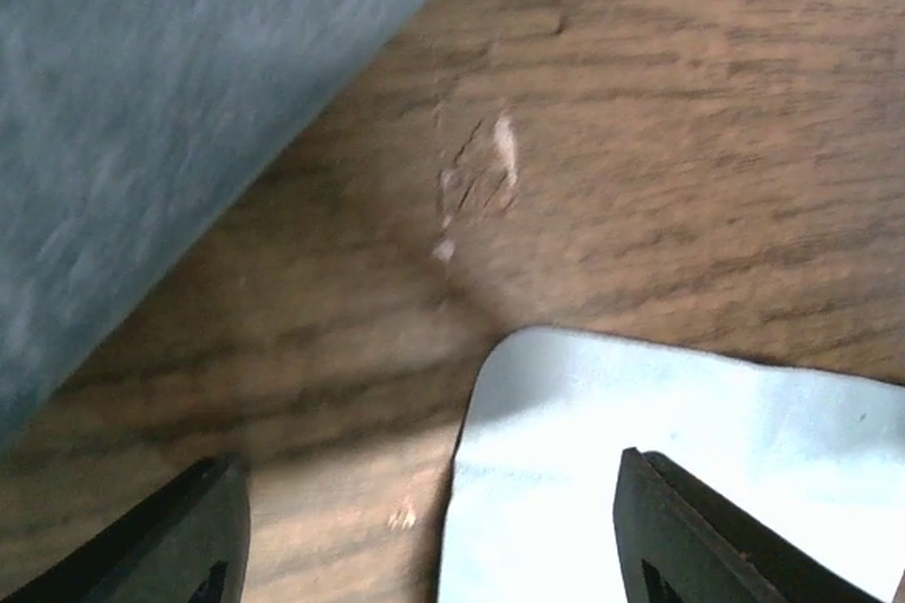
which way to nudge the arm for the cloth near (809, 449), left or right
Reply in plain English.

Going by the photo, right.

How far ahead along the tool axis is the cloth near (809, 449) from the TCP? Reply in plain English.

Something like 4 cm.

